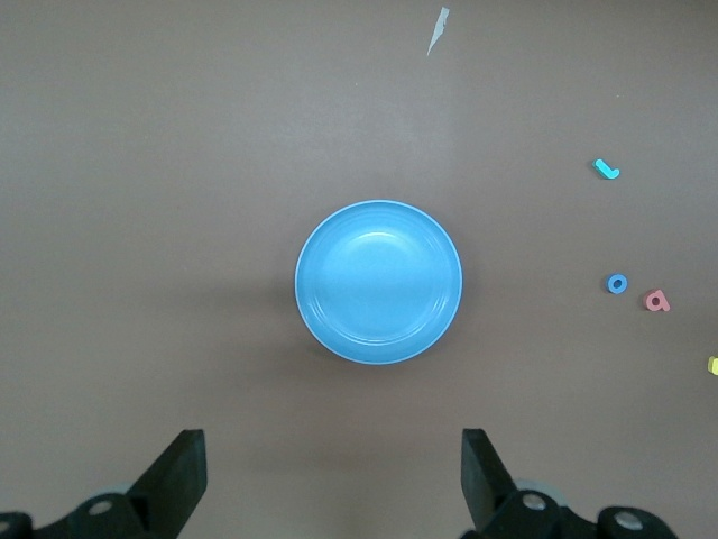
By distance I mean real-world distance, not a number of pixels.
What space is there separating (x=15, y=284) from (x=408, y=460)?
53.9cm

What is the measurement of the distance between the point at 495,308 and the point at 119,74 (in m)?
0.521

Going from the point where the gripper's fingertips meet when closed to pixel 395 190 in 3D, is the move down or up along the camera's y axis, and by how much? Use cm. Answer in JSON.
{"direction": "up", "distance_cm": 16.3}

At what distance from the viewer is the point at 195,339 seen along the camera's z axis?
540mm

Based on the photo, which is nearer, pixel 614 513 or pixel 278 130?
pixel 614 513

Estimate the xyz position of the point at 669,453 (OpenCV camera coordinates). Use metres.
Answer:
(0.423, 0.246, 0.594)

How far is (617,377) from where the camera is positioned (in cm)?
57.2

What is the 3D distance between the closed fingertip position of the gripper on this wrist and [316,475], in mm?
464

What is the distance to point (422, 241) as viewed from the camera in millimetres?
523

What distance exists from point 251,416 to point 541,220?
44.1 cm

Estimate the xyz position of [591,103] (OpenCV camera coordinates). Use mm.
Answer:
(273, -203, 513)

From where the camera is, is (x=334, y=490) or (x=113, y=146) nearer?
(x=113, y=146)

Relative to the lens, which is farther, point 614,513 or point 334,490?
point 334,490

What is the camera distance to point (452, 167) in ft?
1.703

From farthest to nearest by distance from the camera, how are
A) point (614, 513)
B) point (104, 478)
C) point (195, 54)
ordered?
point (104, 478)
point (195, 54)
point (614, 513)

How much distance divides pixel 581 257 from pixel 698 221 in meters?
0.154

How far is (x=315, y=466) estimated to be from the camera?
57.5cm

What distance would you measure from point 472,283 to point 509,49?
27.6 cm

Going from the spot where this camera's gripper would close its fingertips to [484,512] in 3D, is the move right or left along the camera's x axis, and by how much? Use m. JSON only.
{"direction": "right", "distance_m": 0.045}

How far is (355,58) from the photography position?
49.4 cm

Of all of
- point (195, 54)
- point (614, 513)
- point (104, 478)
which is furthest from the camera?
point (104, 478)

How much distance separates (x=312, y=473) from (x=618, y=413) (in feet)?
1.375

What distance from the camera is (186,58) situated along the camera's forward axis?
48.7 centimetres

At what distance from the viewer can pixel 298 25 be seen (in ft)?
1.594

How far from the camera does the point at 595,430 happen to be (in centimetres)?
58.4

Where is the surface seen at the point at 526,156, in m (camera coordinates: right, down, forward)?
(0.197, -0.141, 0.520)

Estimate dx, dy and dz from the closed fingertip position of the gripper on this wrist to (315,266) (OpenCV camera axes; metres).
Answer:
(-0.045, -0.071, 0.356)
